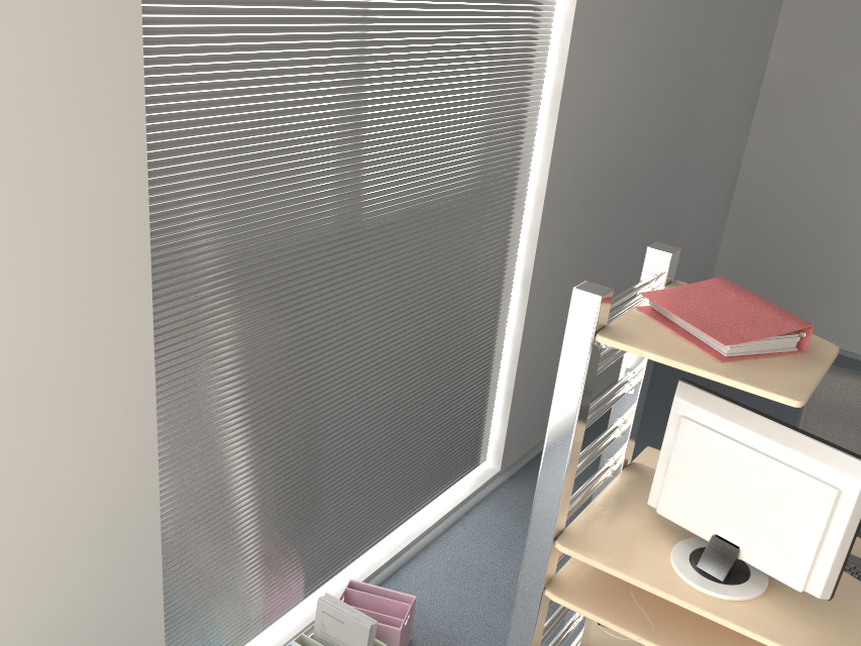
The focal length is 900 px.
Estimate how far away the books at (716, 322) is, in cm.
214.7
